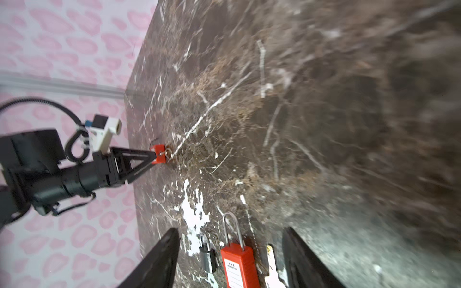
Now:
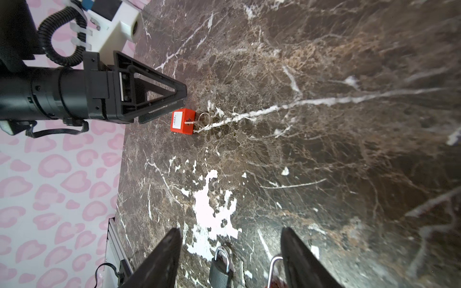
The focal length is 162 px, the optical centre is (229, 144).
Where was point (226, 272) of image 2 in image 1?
[208, 251]
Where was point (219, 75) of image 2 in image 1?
[172, 112]
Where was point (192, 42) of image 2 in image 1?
[155, 99]
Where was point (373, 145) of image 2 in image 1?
[241, 115]
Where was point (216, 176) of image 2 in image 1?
[188, 183]
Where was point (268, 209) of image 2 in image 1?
[216, 187]
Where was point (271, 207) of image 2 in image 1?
[217, 184]
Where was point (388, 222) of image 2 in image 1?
[260, 155]
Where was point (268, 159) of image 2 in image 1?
[207, 153]
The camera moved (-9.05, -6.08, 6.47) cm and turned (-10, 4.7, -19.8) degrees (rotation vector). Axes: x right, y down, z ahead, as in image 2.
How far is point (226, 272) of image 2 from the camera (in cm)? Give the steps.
Match in image 1: (208, 251)
Lens distortion: small, but non-square pixels can throw off triangulation
Estimated depth ≈ 19.7 cm
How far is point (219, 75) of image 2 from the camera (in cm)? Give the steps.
Match in image 1: (172, 112)
Lens distortion: small
With the camera's turn undone = (172, 112) rotated by (10, -4.7, 19.8) degrees = (174, 58)
Shift in x = 174 - 219 = -45 px
Pixels from centre = 174 - 229 = -55 px
Depth = (focal length * move right - pixels from centre * move ahead) / shift = (162 * (-9.05) - (-55) * 6.47) / (-45) = (-1466.1 - (-355.85)) / (-45) = -1110.25 / (-45) = 24.7 cm
